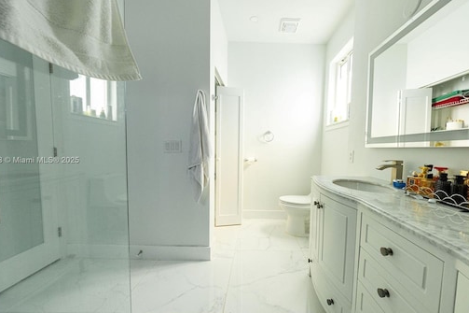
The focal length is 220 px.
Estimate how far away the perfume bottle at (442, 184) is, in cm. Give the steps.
Endpoints: (444, 170), (442, 199)
True size ≈ 13.4 cm
Size in the image = √((444 - 442)² + (199 - 170)²) = 29 px
Depth = focal length × true size / size in the image = 220 × 13.4 / 29 = 101.7 cm
